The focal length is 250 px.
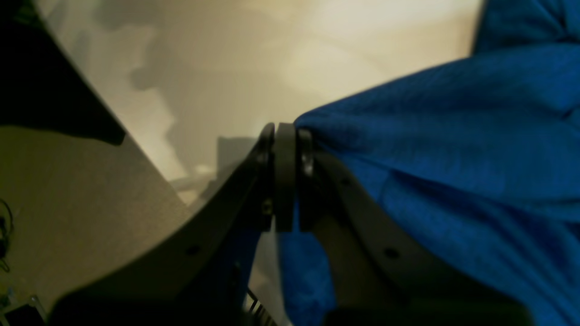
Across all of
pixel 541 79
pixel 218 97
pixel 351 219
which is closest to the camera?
pixel 351 219

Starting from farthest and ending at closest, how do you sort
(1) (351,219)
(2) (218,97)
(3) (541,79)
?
(2) (218,97) → (3) (541,79) → (1) (351,219)

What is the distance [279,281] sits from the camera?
0.179m

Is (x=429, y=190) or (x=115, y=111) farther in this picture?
(x=115, y=111)

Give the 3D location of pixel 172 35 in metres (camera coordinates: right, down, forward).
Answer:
(-0.089, -0.096, 0.185)

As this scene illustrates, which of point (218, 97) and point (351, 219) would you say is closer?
point (351, 219)

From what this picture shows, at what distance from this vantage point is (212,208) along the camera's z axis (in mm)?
70

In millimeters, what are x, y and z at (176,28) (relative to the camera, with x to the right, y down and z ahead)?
(-85, -100, 184)

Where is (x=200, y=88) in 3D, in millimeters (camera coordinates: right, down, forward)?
(-67, -56, 184)

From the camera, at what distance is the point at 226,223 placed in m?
0.064

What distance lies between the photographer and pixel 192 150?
0.189 meters

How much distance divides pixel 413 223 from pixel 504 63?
0.094 meters

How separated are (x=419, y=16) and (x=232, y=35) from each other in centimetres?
12.4

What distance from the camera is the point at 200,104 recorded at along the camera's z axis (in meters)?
0.185

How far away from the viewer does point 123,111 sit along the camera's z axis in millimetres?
198

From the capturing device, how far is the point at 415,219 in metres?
0.139

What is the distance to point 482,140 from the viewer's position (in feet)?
0.424

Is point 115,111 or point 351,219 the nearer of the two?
point 351,219

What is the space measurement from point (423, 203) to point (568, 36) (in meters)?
0.115

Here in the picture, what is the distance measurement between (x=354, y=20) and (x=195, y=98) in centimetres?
12.3

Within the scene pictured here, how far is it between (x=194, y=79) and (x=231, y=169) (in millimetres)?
72

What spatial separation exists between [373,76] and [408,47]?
2.6 cm

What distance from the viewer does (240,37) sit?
17.5 centimetres
